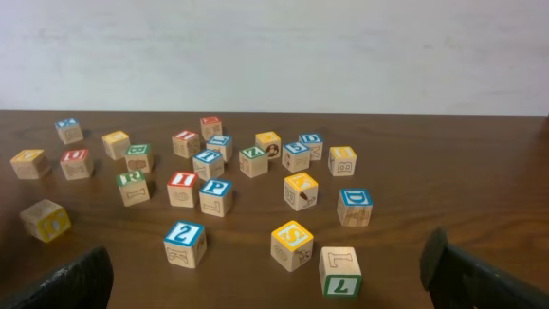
Depth to pixel (90, 34), please. [mm] A rough figure will do. About 538 mm
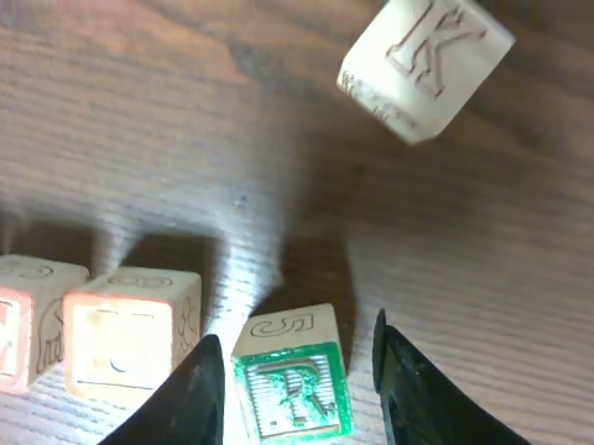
Depth to pixel (189, 419), please. [mm] A rough figure will do. About 66 mm
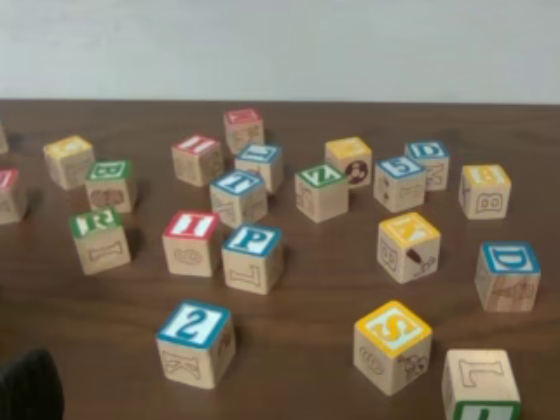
Depth to pixel (60, 372), please. [mm] A rough figure will do. About 320 mm
